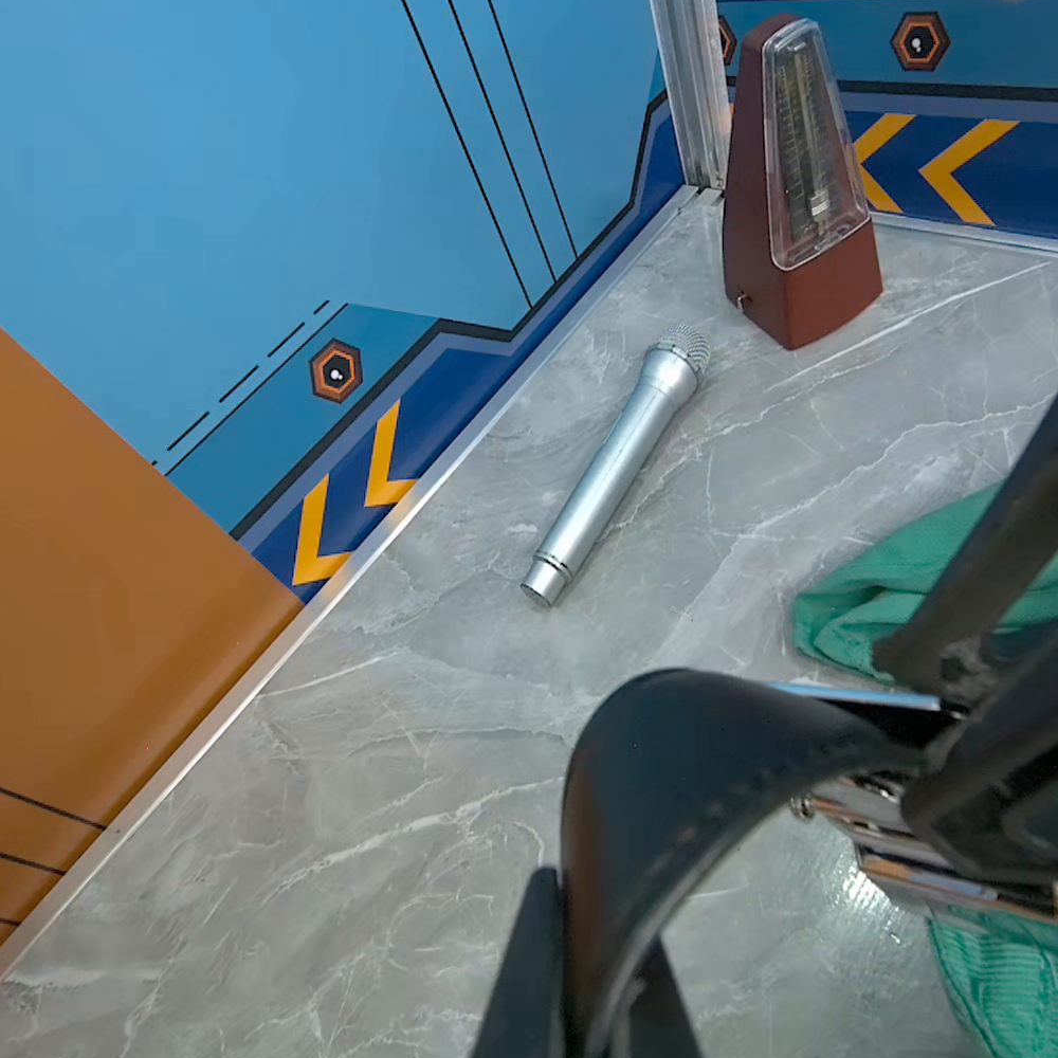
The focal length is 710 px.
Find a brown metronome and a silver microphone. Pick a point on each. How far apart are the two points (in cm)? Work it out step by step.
Brown metronome: pixel (803, 280), depth ≈ 53.6 cm
Silver microphone: pixel (676, 360), depth ≈ 54.3 cm
Difference across the image ≈ 11.0 cm
Depth difference = 54.3 − 53.6 = 0.7 cm
Total distance = √(difference across the image² + depth difference²) = √(11.0² + 0.7²) = 11.0 cm
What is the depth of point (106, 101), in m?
0.39
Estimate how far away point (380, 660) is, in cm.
51.5
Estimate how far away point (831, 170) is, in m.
0.51
